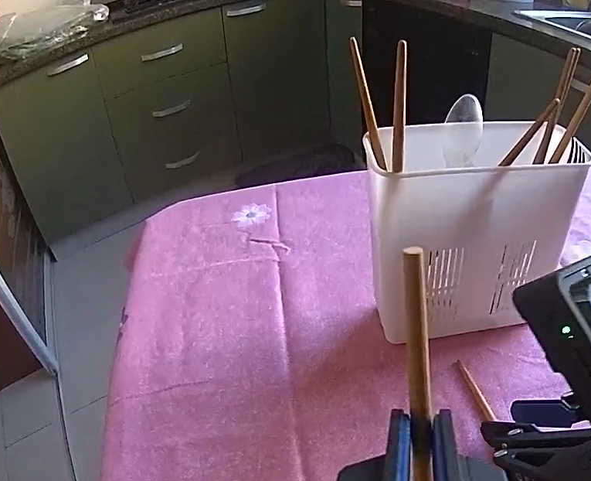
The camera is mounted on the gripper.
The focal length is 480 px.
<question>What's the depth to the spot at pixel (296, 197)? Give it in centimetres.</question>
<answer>The depth is 54.9 cm.</answer>
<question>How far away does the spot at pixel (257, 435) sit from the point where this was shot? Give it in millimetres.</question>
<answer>318 mm from the camera.</answer>
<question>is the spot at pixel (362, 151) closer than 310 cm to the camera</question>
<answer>Yes.</answer>
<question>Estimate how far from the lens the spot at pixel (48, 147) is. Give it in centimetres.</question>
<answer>About 155.1 cm.</answer>
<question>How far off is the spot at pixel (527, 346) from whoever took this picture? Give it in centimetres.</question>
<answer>The camera is 34.0 cm from the spot at pixel (527, 346).</answer>
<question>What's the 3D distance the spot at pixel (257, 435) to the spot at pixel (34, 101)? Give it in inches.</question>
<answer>61.8 in</answer>
